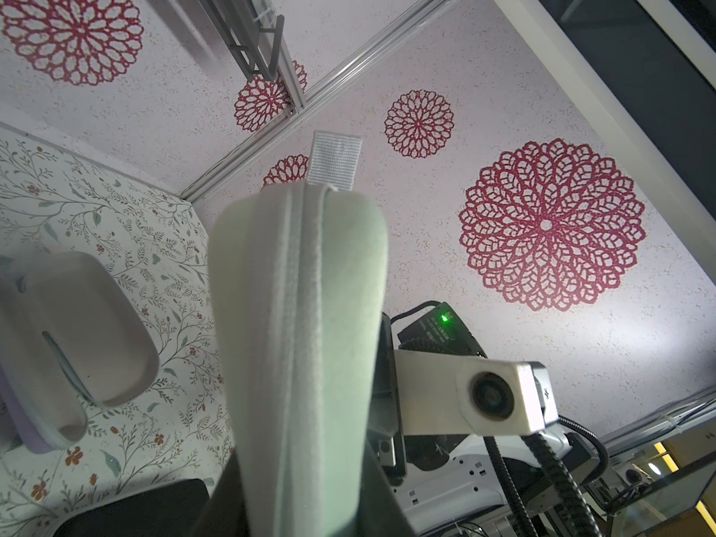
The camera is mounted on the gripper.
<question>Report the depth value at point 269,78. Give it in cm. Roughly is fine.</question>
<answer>53 centimetres</answer>
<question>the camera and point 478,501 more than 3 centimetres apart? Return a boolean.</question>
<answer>True</answer>
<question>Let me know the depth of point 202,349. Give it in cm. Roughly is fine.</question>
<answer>50 centimetres</answer>
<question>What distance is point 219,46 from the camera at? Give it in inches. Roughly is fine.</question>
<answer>20 inches</answer>
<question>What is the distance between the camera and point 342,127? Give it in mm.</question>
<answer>812 millimetres</answer>
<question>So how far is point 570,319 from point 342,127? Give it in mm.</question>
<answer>709 millimetres</answer>
